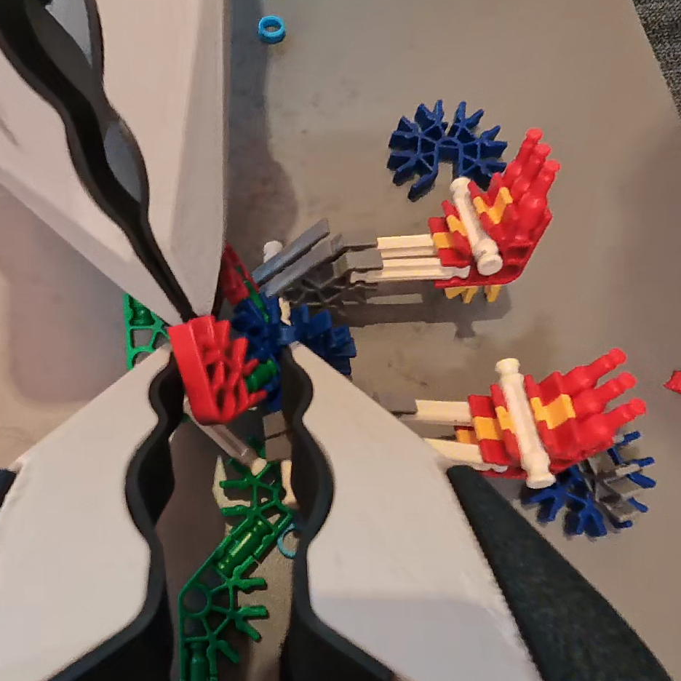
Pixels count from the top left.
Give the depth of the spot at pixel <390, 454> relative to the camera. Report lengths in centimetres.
9.8
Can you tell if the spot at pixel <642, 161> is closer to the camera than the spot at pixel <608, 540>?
No.
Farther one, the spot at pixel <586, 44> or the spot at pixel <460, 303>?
spot at pixel <586, 44>
